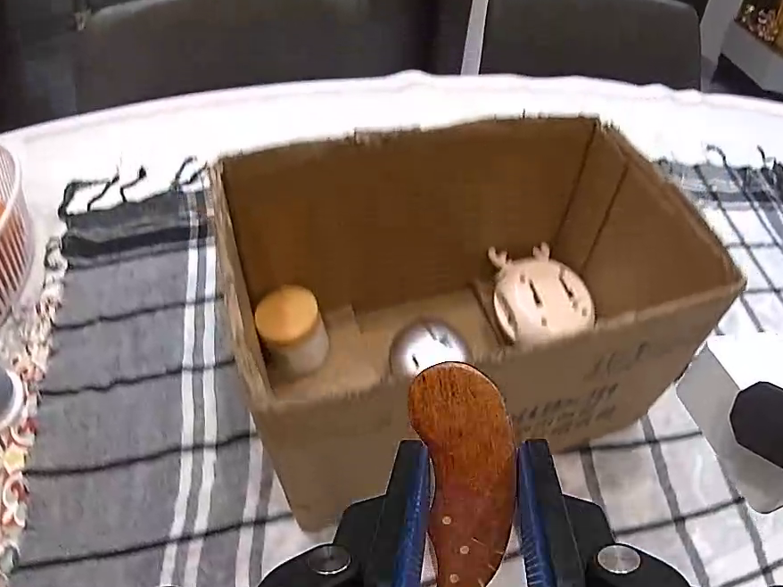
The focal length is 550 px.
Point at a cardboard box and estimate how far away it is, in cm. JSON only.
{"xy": [386, 222], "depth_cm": 32.2}
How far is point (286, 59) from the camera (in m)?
0.57
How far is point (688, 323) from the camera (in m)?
0.25
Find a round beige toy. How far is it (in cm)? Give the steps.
Position in the image: (539, 298)
Endpoints: (493, 297), (586, 288)
Size in pixels = sqrt((586 - 493)^2 + (297 - 288)^2) = 93 px
Real size: about 6.5 cm
Distance = focal length * real size / size in pixels = 550 * 6.5 / 93 = 38.4 cm
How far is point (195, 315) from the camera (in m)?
0.36
